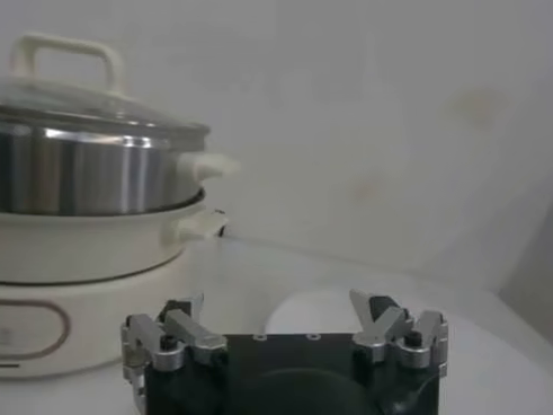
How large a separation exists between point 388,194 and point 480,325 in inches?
10.85

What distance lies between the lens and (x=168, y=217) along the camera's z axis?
1.054 ft

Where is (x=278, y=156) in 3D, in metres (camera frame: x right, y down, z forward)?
(0.003, -0.098, 0.716)

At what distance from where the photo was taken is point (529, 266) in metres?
0.74

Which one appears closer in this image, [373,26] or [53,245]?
[53,245]

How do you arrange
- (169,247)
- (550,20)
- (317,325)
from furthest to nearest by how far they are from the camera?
(550,20) > (317,325) > (169,247)

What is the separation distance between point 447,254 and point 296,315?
1.370ft

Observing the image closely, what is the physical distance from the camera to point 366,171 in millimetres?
716

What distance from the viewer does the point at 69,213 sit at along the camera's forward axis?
0.26 metres

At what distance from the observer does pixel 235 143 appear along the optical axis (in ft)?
2.35

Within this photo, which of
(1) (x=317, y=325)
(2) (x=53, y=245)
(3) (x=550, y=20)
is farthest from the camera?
(3) (x=550, y=20)

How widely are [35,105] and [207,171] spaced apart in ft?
0.45

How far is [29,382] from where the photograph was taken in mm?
295

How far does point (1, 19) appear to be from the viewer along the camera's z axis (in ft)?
2.30

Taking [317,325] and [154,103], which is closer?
[317,325]

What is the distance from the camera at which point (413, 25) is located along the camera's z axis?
67.1cm

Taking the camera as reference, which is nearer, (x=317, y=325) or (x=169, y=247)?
(x=169, y=247)

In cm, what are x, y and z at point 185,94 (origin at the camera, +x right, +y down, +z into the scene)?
(-17.6, -21.7, 70.8)

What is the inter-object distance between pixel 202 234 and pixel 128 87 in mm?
503

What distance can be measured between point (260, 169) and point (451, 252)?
40.7 centimetres

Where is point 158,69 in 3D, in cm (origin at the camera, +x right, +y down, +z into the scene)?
(-22.7, -26.3, 70.3)

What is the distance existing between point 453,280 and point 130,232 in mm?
659

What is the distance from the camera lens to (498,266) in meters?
0.74
